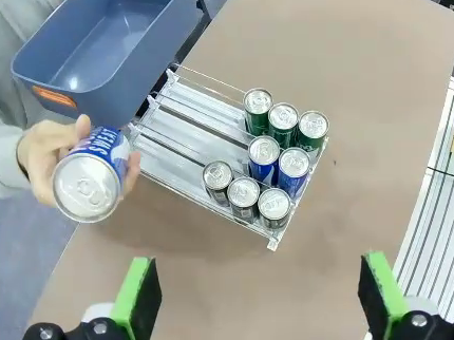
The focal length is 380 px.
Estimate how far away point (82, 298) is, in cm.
64.7
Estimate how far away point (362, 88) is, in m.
0.825
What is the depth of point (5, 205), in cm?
162.4
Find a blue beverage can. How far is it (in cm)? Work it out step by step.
Pixel: (264, 148)
Edge pixels: (249, 161), (277, 161)
Apparent size = 277 - 249 = 28 px
Real size ≈ 4.4 cm
Depth = focal length × real size / apparent size = 380 × 4.4 / 28 = 59.7 cm
